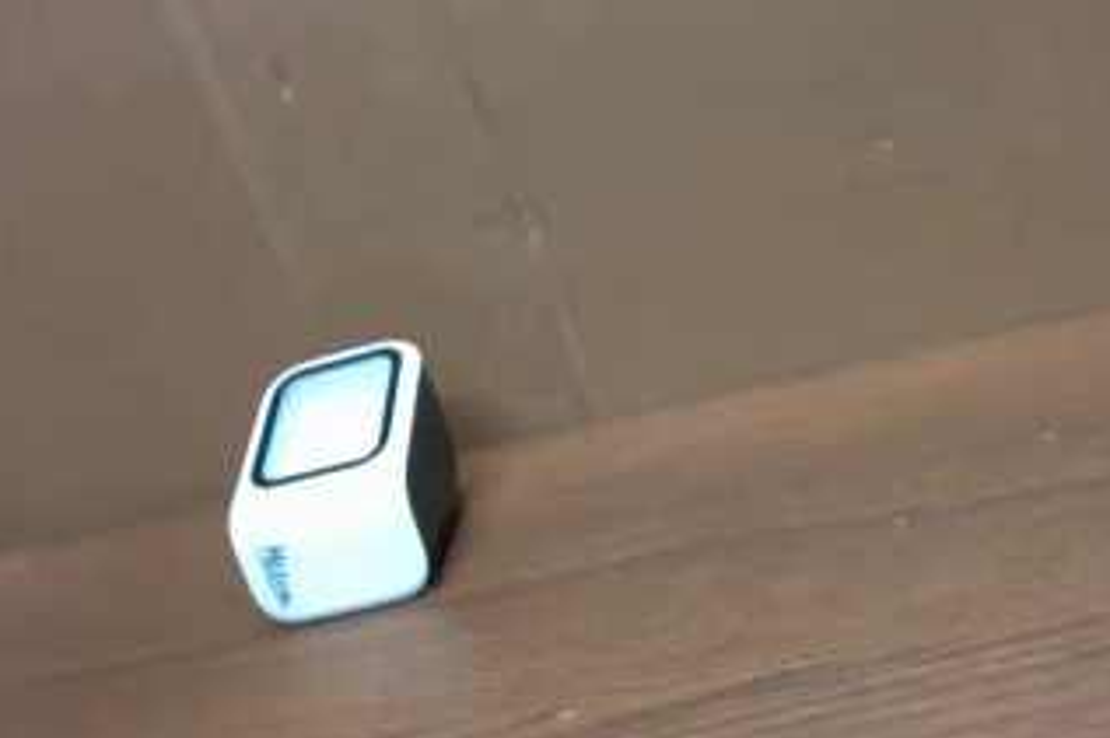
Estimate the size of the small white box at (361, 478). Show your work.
True span ≈ 11.1 cm
Edge pixels: (234, 510), (455, 455)
Span in the image = sqrt((455 - 234)^2 + (510 - 455)^2) = 228 px
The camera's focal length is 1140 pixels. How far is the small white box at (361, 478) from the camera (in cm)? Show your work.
Distance from the camera = focal length * true span / span in the image = 1140 * 11.1 / 228 = 55.5 cm
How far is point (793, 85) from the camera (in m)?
0.576
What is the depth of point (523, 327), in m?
0.650
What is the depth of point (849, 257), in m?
0.612
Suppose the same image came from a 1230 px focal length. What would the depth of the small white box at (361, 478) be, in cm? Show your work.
Distance from the camera = focal length * true span / span in the image = 1230 * 11.1 / 228 = 59.9 cm
